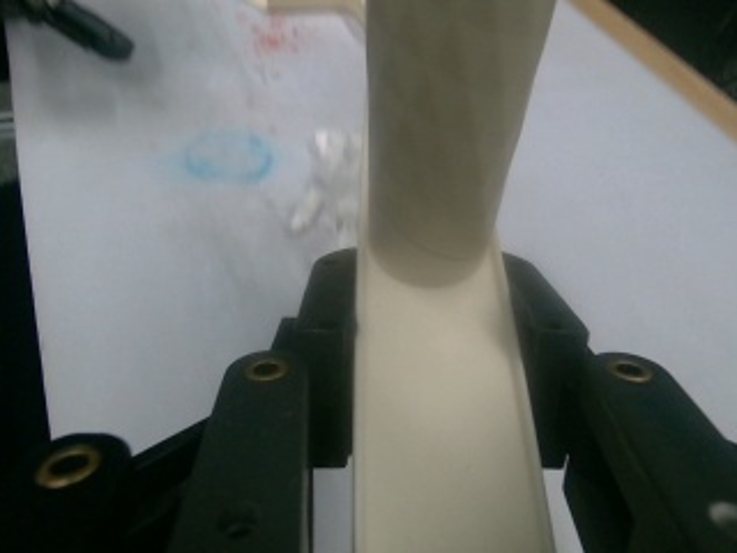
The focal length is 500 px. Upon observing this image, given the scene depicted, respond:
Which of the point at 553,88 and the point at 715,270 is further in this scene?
the point at 553,88

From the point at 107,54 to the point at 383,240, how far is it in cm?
25.3

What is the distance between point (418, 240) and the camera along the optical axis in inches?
3.70

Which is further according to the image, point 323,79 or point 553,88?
point 553,88

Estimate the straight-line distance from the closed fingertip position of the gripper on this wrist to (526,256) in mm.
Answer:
188

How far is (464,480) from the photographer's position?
0.072 metres

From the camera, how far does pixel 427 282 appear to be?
0.095 meters

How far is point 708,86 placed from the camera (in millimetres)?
485

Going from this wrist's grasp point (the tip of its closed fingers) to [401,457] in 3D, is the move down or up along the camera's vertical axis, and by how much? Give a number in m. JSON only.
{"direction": "down", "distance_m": 0.018}

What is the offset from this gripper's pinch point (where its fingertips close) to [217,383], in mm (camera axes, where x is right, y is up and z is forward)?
(-74, -36, 99)

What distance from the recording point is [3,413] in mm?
247

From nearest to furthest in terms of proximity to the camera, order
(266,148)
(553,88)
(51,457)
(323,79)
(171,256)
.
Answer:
(51,457) → (171,256) → (266,148) → (323,79) → (553,88)

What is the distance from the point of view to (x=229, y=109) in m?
0.316

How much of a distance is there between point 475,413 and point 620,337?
215mm

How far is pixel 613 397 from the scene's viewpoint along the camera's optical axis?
67 mm

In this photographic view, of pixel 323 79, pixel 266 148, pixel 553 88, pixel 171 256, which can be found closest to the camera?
pixel 171 256

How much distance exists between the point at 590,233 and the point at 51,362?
290mm

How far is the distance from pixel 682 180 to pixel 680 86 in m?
0.177

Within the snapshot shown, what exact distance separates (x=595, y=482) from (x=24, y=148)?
0.312 metres

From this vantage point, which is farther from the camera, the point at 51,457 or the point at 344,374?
the point at 344,374

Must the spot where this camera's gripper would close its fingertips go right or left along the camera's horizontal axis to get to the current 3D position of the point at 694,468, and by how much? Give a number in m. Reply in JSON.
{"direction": "right", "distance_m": 0.025}

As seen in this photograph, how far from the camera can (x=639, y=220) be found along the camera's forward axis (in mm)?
319

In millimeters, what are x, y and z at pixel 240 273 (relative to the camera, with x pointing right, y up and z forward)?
(-62, 2, 245)

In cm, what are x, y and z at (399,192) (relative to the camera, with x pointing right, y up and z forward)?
(0.6, 1.5, 8.8)

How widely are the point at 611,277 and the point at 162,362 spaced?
0.241 m

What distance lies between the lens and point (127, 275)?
0.235m

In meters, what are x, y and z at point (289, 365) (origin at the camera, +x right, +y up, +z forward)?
(-0.012, -0.013, 0.075)
